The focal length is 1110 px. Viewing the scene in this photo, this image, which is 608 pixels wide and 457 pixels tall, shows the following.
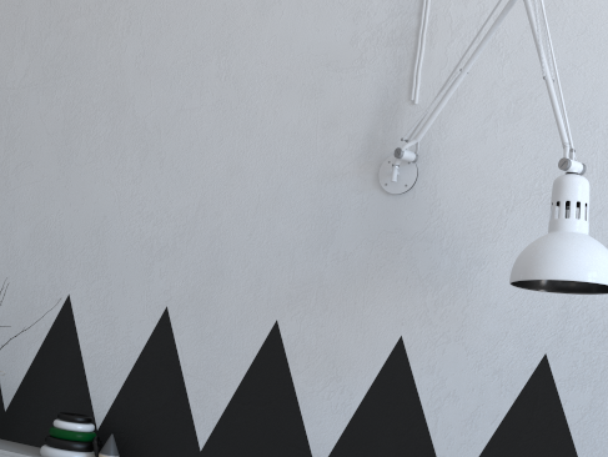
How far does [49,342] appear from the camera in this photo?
9.52 feet

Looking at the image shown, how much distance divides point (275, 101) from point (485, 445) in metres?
0.96

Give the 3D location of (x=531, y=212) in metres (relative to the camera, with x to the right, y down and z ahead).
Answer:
(0.48, -0.03, 2.38)

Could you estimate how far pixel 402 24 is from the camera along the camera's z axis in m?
2.59

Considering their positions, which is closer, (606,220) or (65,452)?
(606,220)

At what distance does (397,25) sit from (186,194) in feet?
2.17

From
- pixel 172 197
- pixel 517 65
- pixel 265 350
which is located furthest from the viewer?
pixel 172 197

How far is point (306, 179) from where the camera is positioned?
2.64m

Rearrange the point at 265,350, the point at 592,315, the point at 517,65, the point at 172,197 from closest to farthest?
1. the point at 592,315
2. the point at 517,65
3. the point at 265,350
4. the point at 172,197

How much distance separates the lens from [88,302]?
2.87 m

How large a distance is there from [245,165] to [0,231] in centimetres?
79

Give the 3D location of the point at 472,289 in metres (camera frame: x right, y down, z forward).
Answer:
(0.36, 0.13, 2.41)

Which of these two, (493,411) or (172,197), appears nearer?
(493,411)

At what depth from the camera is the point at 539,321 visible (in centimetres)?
234

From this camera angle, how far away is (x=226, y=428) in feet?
8.60

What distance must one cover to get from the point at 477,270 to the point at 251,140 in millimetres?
663

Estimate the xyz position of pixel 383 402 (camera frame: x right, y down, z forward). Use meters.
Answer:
(0.18, 0.39, 2.46)

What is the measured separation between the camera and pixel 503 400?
7.68 ft

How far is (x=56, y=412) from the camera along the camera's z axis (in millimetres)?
2854

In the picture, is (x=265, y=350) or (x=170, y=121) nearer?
(x=265, y=350)

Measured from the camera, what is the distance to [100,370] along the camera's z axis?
2.81 meters

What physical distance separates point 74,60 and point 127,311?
2.38 feet

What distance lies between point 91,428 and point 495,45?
1322 millimetres
